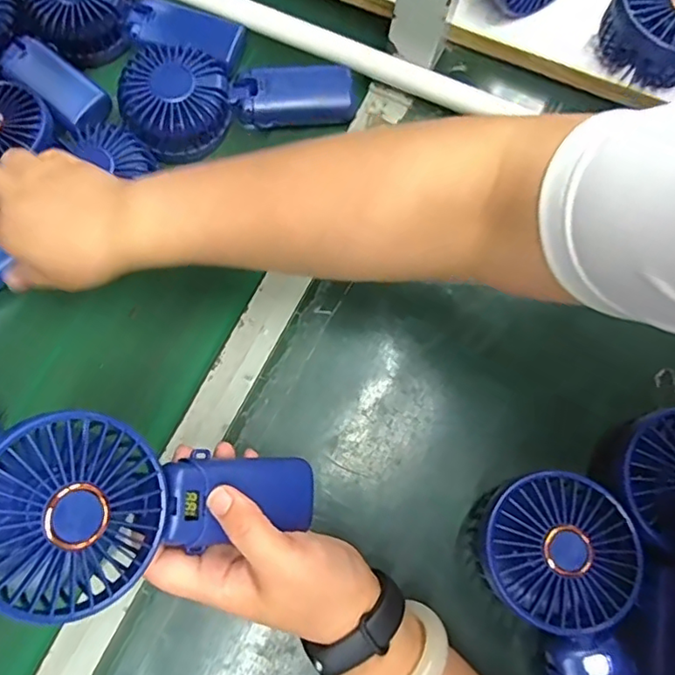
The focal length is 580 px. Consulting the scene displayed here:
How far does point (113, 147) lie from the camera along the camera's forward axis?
405 mm

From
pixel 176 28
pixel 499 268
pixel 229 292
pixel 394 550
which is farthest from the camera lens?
pixel 176 28

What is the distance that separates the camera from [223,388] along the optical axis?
40.1cm

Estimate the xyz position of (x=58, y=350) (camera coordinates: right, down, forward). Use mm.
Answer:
(-209, 10, 410)

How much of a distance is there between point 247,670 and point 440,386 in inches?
8.60

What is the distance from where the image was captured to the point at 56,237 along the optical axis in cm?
33.3

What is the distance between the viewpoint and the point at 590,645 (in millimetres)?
345

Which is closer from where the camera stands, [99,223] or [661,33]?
[99,223]

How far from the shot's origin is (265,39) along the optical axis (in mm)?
482

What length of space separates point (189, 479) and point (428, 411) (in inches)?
7.10

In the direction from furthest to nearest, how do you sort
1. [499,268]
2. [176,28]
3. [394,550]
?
[176,28]
[394,550]
[499,268]

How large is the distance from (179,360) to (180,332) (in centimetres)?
2.1

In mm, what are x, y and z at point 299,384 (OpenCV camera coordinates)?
(-28, 32, 396)

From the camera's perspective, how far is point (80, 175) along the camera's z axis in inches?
13.62

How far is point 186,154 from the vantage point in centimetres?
44.5

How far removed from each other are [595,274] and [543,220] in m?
0.03

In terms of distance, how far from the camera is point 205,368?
15.92 inches

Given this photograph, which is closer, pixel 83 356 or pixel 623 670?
pixel 623 670

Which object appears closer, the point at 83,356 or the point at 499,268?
the point at 499,268

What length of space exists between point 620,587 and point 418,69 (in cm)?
37.8

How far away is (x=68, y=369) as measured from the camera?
0.40 meters

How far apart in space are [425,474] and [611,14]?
36.1 centimetres

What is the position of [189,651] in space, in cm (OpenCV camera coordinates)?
(-9.1, 19.2, 34.3)
